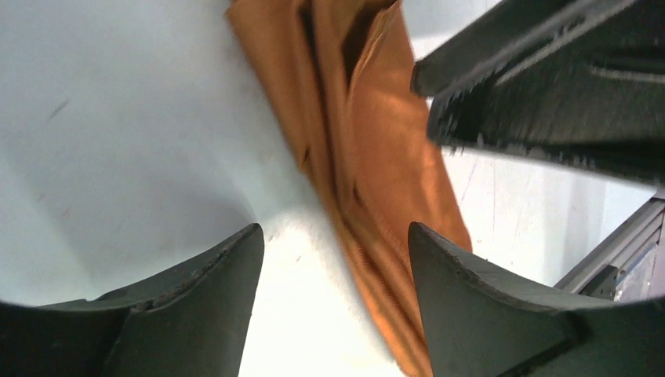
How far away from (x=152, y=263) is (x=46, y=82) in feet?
0.23

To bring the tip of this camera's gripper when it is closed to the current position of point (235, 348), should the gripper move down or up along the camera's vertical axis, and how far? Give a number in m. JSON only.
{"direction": "down", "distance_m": 0.034}

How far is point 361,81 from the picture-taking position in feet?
0.51

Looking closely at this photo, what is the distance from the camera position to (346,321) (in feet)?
0.64

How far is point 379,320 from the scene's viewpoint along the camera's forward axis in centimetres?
20.1

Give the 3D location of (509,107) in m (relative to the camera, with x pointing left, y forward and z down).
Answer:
(-0.040, 0.076, -0.019)

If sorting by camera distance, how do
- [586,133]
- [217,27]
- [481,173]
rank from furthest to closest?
[481,173], [217,27], [586,133]

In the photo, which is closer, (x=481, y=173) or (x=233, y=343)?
(x=233, y=343)

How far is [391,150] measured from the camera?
0.17 m

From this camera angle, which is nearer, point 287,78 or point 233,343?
point 233,343

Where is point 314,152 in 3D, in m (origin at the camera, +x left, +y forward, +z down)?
(0.009, 0.149, -0.016)

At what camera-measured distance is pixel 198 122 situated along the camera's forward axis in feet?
0.43

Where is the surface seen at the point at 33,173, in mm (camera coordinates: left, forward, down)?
(96, 106, -5)

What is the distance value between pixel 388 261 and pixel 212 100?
0.365 feet

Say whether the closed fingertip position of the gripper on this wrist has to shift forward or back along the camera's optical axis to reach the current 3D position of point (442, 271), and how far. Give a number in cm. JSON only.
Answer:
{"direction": "back", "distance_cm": 5.6}

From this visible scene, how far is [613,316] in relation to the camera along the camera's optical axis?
4.1 centimetres

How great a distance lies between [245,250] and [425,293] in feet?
0.21

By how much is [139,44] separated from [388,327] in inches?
7.61

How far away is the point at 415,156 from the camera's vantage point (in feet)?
0.57

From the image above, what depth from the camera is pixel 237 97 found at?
137mm

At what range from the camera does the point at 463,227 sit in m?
0.21

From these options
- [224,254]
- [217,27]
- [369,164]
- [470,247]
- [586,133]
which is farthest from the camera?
[470,247]

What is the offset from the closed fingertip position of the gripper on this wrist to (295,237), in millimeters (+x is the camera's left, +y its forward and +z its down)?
(18, 16, 6)

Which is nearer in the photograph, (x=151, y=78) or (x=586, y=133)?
(x=586, y=133)

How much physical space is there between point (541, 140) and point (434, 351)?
0.07 metres

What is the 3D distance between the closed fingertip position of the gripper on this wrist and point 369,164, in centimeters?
3.8

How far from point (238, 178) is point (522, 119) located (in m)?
0.11
